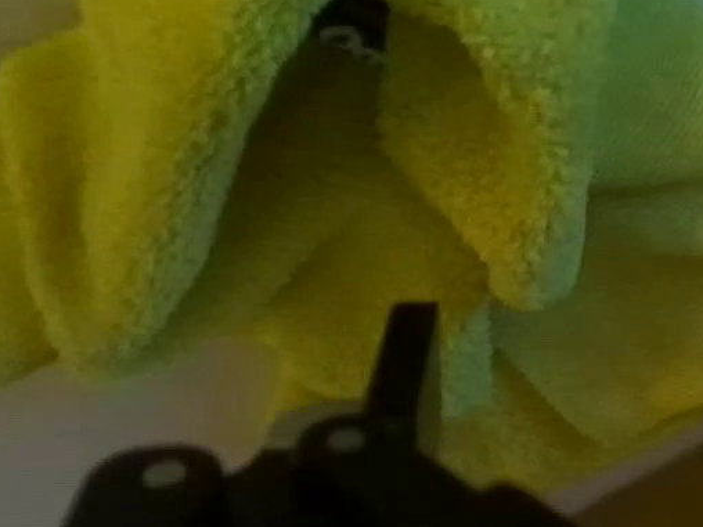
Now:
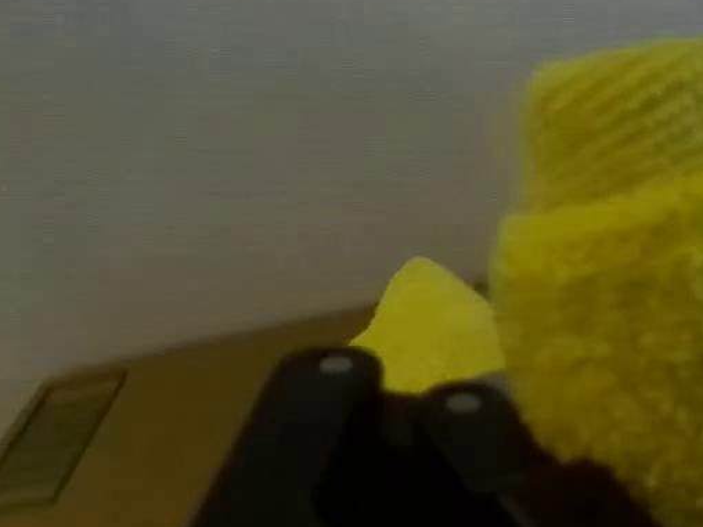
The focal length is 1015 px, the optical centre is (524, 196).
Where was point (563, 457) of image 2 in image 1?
on the gripper
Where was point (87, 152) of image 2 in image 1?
hidden
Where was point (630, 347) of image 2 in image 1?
moved
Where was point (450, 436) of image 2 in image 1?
on the gripper
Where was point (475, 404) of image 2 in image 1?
on the gripper
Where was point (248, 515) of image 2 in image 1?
on the gripper
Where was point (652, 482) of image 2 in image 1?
on the gripper
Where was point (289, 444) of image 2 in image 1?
on the gripper
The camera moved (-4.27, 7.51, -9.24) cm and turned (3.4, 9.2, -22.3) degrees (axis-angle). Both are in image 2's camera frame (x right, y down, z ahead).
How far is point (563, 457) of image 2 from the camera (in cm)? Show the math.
Match in image 1: it moves with the camera, so can't triangulate
Depth ≈ 11.2 cm
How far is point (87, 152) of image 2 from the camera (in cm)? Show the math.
Match in image 1: hidden, so can't triangulate
Depth ≈ 39.4 cm
